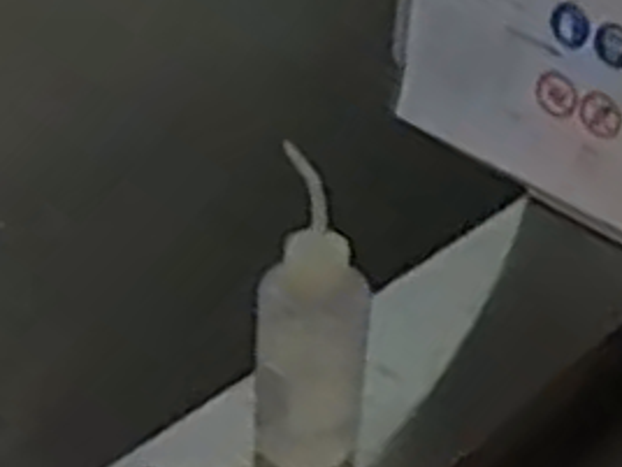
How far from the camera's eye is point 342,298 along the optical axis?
2.811ft

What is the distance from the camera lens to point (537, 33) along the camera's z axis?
0.833 meters

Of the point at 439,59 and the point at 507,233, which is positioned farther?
the point at 507,233

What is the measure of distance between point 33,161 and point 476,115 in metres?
0.286

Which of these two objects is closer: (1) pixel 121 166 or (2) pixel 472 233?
(1) pixel 121 166

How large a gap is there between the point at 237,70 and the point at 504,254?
0.883 feet

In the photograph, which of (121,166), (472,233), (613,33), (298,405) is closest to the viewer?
(613,33)

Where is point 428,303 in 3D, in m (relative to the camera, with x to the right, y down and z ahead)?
(0.093, 0.055, 1.104)

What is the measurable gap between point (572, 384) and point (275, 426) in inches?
9.86

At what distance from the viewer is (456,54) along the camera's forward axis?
0.891 meters

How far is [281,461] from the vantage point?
0.888 metres

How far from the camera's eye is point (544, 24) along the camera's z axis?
82.7 centimetres

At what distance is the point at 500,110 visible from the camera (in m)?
0.840

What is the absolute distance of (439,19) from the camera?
895 mm

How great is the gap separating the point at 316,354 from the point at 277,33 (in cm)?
29.0

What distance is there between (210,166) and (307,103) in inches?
4.56

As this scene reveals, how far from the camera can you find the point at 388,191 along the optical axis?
4.134 ft

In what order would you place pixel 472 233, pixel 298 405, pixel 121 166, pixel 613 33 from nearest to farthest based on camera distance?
pixel 613 33 < pixel 298 405 < pixel 121 166 < pixel 472 233

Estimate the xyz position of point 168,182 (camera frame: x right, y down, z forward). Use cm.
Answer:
(-10.4, -3.8, 103.2)

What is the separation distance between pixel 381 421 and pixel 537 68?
1.232 feet

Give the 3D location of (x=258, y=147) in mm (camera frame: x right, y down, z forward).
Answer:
(-42, -69, 1123)

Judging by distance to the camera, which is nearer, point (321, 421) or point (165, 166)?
point (321, 421)

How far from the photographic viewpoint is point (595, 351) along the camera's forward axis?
102.7 centimetres
